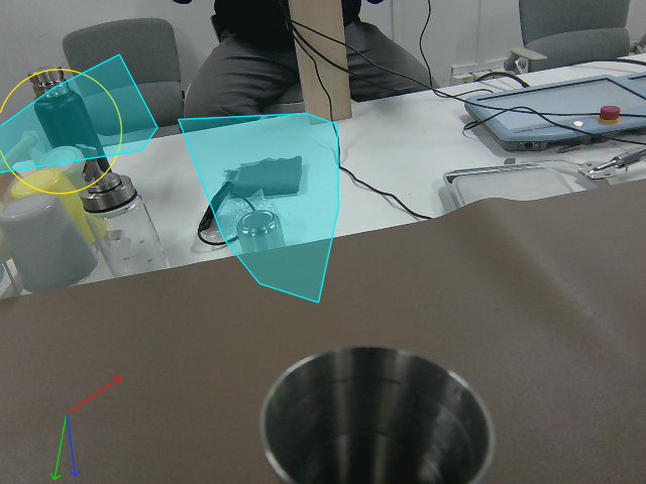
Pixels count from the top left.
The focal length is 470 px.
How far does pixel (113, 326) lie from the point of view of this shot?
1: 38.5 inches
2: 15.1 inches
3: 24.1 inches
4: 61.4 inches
2: 15.1 inches
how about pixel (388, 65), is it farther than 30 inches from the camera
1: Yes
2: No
1: Yes
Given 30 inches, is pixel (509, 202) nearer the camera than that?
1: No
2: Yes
2: Yes
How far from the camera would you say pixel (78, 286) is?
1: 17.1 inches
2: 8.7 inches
1: 17.1 inches
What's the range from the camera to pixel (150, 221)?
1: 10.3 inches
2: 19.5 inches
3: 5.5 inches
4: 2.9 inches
2: 19.5 inches
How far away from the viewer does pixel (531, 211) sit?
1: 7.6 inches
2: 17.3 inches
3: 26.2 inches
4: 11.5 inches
2: 17.3 inches
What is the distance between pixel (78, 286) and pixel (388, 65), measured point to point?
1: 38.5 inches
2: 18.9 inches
1: 38.5 inches
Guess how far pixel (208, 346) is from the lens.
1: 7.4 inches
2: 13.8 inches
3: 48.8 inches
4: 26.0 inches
2: 13.8 inches
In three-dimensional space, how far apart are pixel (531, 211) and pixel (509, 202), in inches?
0.9 inches.
